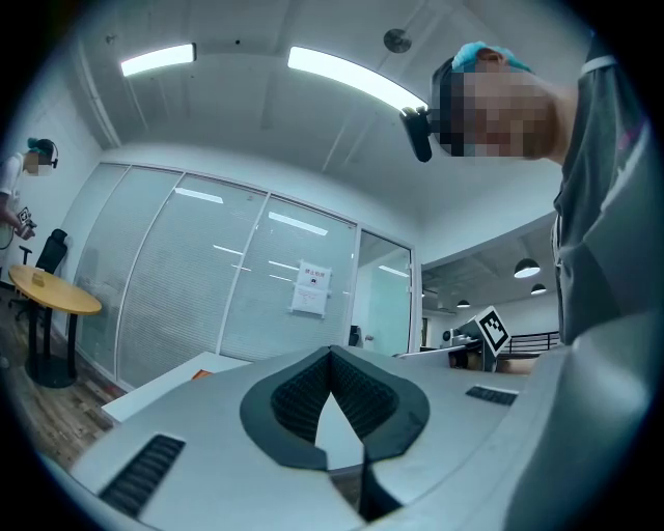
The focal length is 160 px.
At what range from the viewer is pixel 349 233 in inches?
67.62

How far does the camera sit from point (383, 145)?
1.80 meters

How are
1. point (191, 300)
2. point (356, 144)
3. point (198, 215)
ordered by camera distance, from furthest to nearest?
point (356, 144)
point (198, 215)
point (191, 300)

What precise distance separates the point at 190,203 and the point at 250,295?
3.677 feet

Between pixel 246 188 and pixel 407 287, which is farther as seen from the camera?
pixel 407 287

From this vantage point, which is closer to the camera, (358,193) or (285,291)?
(285,291)

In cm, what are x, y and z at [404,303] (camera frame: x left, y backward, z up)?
(-90.2, -181.6, -46.8)

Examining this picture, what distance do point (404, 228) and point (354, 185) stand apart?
2.978 ft

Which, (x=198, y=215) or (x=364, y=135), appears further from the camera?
(x=364, y=135)

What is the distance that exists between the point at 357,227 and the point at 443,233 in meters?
1.15

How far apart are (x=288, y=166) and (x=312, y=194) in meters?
0.49

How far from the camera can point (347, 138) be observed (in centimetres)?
175.9

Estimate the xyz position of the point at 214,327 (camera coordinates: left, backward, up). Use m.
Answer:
(0.944, -1.049, -0.498)

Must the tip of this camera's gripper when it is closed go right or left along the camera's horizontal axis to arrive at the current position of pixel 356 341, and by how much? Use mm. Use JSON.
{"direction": "right", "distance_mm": 242}

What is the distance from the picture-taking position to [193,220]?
1.17m

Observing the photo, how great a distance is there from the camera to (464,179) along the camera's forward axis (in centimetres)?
151.8

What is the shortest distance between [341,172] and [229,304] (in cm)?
199.3

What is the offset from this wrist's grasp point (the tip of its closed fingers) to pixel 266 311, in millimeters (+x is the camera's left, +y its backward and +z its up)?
(553, -1121, -332)

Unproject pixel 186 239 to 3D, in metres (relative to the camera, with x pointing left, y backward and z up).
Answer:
(1.311, -1.111, 0.242)

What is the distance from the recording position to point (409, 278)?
194.5cm

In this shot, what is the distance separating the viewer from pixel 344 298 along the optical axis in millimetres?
1506

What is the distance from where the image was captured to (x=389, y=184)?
213.3 cm

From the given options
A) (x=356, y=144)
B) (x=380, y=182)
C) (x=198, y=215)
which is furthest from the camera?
(x=380, y=182)

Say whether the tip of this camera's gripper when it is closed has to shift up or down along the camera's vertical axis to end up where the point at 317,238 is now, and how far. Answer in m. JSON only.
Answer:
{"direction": "up", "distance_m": 0.334}

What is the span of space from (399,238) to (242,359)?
2.18 meters

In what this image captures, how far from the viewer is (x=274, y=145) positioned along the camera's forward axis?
167.3 centimetres

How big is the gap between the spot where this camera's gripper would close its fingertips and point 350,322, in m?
1.43
